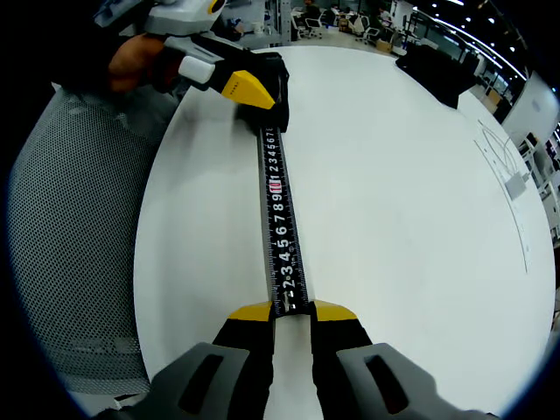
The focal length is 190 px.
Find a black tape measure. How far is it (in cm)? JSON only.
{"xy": [290, 301], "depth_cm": 11.4}
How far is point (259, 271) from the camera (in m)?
0.14
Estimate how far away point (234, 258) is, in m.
0.14
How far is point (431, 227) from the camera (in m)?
0.15
